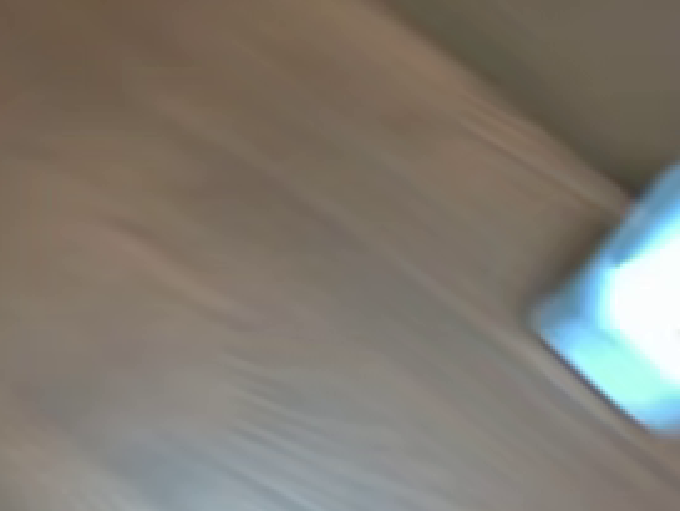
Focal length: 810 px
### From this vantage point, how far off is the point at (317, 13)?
22.6 inches.

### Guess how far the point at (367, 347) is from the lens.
19.4 inches.

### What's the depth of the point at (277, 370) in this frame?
18.3 inches.

